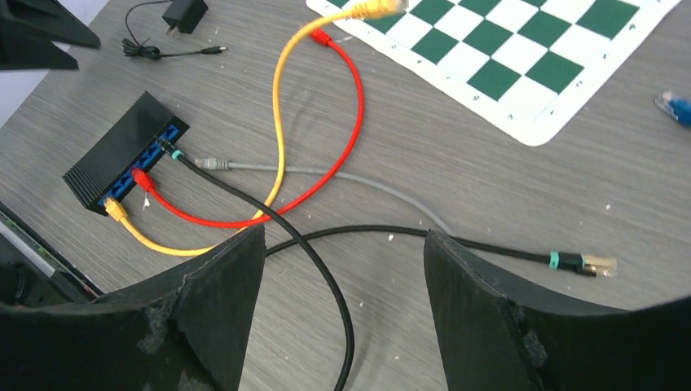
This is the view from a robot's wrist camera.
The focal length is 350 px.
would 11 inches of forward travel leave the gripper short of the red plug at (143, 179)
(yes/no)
no
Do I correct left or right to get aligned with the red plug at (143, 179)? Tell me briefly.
For the red plug at (143, 179), it's left.
